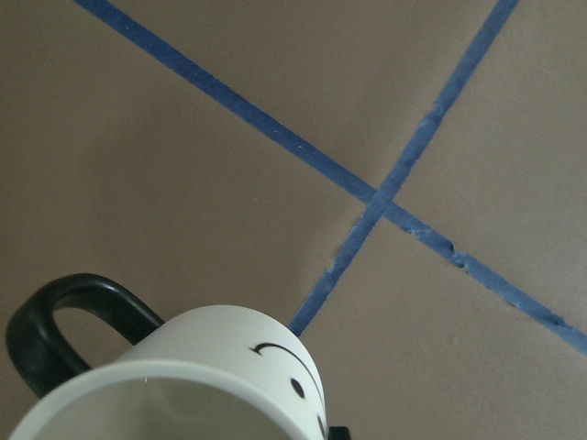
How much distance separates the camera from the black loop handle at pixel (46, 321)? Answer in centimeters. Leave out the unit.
12.3
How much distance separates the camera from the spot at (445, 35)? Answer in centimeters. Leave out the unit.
22.9
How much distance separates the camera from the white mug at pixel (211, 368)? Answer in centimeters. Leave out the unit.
11.2
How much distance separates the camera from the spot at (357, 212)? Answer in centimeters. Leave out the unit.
23.2
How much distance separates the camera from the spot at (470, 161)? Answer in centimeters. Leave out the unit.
23.4
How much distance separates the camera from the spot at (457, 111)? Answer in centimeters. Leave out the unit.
23.1
